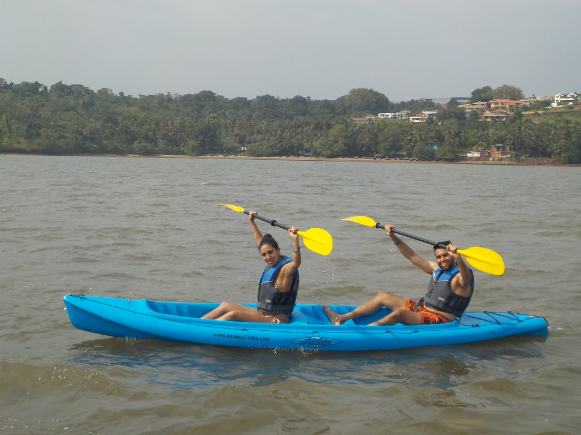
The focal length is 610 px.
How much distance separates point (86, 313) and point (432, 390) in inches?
115

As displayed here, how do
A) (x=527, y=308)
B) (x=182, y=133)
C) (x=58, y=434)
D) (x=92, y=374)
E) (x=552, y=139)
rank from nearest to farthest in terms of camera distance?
(x=58, y=434) → (x=92, y=374) → (x=527, y=308) → (x=552, y=139) → (x=182, y=133)

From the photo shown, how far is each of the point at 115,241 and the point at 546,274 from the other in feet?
22.9

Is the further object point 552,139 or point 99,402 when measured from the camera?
point 552,139

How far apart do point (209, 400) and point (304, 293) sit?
336cm

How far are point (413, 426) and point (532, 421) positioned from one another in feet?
2.84

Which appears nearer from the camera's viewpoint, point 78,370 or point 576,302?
point 78,370

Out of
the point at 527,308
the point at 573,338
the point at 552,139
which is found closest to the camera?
the point at 573,338

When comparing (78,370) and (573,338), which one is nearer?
(78,370)

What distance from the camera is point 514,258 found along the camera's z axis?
32.7 feet

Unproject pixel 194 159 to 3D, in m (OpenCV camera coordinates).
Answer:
(-10.43, -6.30, 65.69)

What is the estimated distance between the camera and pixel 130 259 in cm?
914

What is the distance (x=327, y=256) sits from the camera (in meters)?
9.83

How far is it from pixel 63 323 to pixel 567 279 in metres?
6.63

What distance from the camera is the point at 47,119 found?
63.1 metres

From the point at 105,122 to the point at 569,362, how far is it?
6909 centimetres

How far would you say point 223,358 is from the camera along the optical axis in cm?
514

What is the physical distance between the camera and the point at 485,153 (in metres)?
63.6

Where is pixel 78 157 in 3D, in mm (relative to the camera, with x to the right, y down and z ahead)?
(-20503, -5791, 58625)

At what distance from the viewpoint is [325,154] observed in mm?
70062

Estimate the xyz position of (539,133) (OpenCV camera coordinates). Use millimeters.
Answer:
(24525, -8287, 59594)

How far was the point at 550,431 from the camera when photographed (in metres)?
4.10

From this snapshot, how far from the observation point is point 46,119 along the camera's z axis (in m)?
62.7
